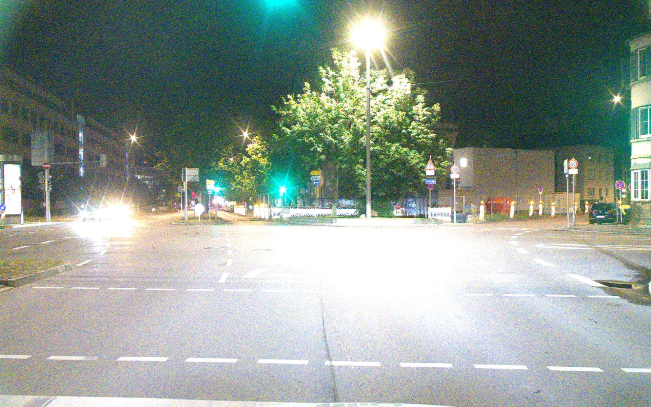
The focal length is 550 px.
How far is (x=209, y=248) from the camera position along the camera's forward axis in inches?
739

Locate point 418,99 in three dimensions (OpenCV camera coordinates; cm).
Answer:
(697, -765, 4357)

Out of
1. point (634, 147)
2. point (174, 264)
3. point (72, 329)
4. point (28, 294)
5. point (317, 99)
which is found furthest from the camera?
point (317, 99)

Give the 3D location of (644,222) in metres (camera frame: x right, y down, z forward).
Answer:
(16.63, 1.14, 29.05)

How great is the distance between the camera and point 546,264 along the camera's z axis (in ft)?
44.3

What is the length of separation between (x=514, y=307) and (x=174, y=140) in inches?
2084

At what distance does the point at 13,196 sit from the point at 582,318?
4153 centimetres

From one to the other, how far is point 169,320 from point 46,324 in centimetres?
151

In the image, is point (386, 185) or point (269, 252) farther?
point (386, 185)

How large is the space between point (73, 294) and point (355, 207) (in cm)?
4427

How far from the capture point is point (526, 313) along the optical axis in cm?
767

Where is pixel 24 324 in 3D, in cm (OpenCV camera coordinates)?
(-393, 151, 703)

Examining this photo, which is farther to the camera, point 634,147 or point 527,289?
point 634,147

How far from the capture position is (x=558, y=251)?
16451 mm

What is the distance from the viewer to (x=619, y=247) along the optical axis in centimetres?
1716

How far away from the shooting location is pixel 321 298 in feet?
29.4

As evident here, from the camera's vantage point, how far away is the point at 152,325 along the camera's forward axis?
6.97 metres

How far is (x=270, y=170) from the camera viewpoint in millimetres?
56109

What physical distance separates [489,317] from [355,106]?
3495 centimetres

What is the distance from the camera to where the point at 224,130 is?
58.9 meters

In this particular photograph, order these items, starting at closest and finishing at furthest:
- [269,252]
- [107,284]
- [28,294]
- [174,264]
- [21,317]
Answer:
[21,317] → [28,294] → [107,284] → [174,264] → [269,252]

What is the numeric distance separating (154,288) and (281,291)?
2.39 meters

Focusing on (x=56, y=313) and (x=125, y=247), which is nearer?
(x=56, y=313)
